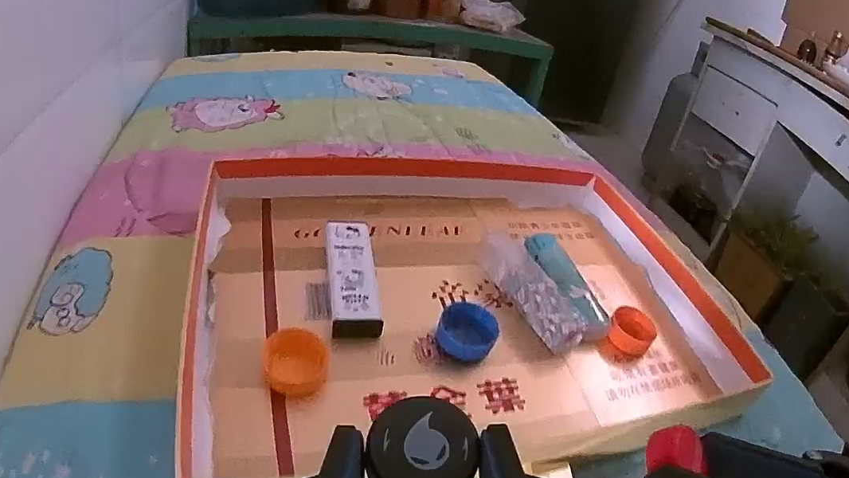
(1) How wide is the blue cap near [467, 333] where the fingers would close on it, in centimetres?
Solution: 3.0
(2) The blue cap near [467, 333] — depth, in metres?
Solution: 0.247
